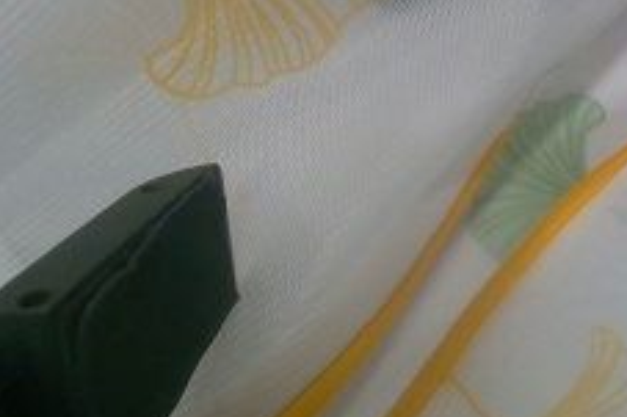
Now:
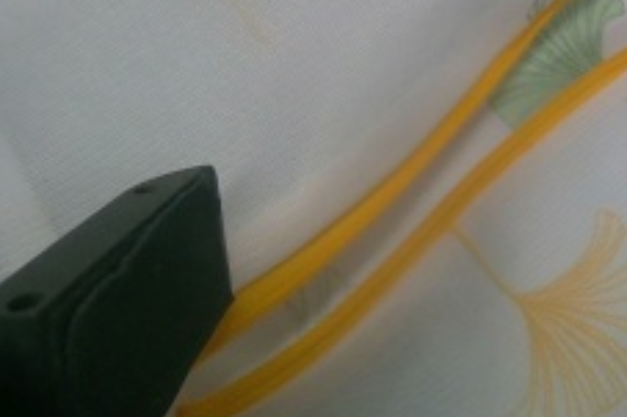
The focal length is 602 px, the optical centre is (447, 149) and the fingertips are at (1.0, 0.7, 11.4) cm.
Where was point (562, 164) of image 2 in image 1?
[553, 287]
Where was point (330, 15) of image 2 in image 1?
[315, 169]
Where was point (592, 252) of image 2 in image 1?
[589, 373]
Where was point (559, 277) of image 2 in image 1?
[557, 405]
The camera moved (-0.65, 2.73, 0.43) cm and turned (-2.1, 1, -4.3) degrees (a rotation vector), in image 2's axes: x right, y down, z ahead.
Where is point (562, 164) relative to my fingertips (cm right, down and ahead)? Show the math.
In image 1: (553, 287)
Lens distortion: small
With the camera's turn undone = (553, 287) rotated by (2.1, -1, 4.3) degrees = (532, 271)
Disparity in y = 271 - 164 = 107 px
Pixels from centre = 271 - 149 = 122 px
Depth = (focal length * move down - pixels from centre * move ahead) / disparity = (602 * 2.73 - 122 * 0.43) / 107 = (1643.46 - 52.46) / 107 = 1591 / 107 = 14.9 cm
Right of the camera = (x - centre x) * depth / focal length = (562 - 447) * 14.9 / 602 = 2.8 cm
Down from the camera = (y - centre y) * depth / focal length = (164 - 149) * 14.9 / 602 = 0.4 cm
Offset = (right, down, depth) - fingertips = (2.8, 0.4, 14.9) - (1.0, 0.7, 11.4) = (1.8, -0.3, 3.5) cm
If I closed now, would that point be between the fingertips? no
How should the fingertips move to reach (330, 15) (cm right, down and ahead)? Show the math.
In image 1: (315, 169)
Lens distortion: small
With the camera's turn undone = (315, 169) rotated by (2.1, -1, 4.3) degrees = (304, 137)
Disparity in y = 137 - 15 = 122 px
Pixels from centre = 137 - 149 = -12 px
Depth = (focal length * move down - pixels from centre * move ahead) / disparity = (602 * 2.73 - (-12) * 0.43) / 122 = (1643.46 - (-5.16)) / 122 = 1648.62 / 122 = 13.5 cm
Right of the camera = (x - centre x) * depth / focal length = (330 - 447) * 13.5 / 602 = -2.6 cm
Down from the camera = (y - centre y) * depth / focal length = (15 - 149) * 13.5 / 602 = -3.0 cm
Offset = (right, down, depth) - fingertips = (-2.6, -3.0, 13.5) - (1.0, 0.7, 11.4) = (-3.6, -3.7, 2.1) cm
If I closed now, would that point be between the fingertips? no
